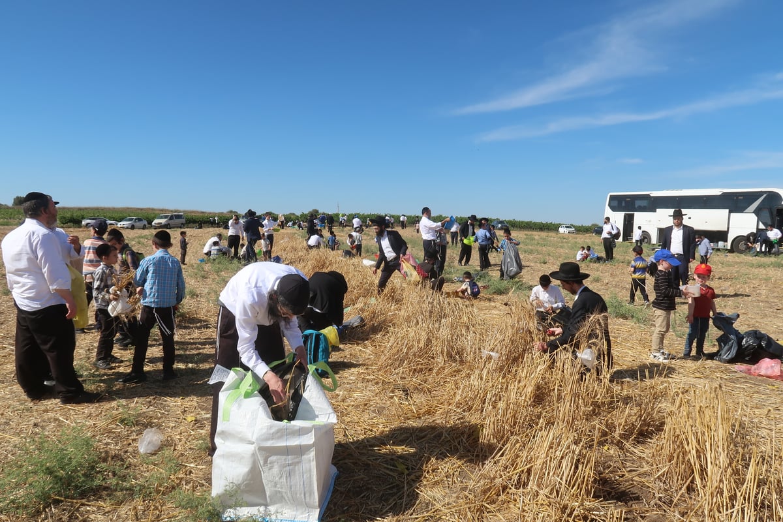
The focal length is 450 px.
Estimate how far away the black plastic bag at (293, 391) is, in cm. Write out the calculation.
Edge pixels: (284, 360), (284, 421)
Real size ≈ 35.3 cm
Size in the image = 421 − 360 = 61 px
Depth = focal length × real size / size in the image = 450 × 35.3 / 61 = 260.4 cm
